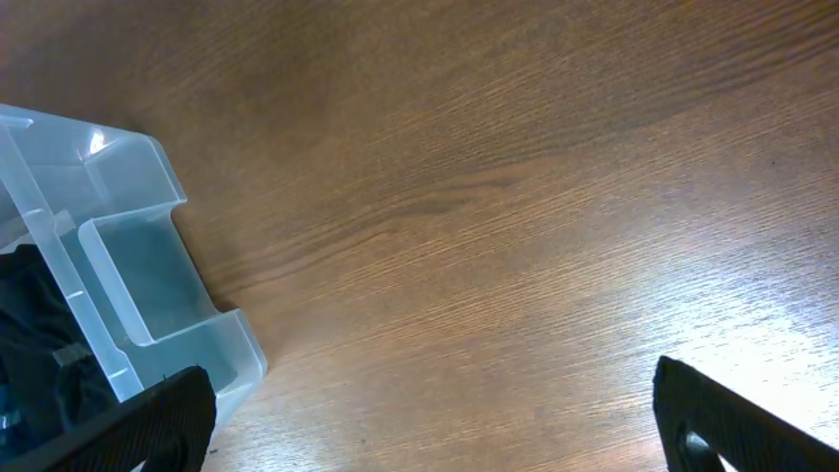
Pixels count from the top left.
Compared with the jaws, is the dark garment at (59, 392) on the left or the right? left
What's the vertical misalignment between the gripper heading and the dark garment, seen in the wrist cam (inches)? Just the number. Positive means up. -7.3
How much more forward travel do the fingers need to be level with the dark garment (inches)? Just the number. 7.1
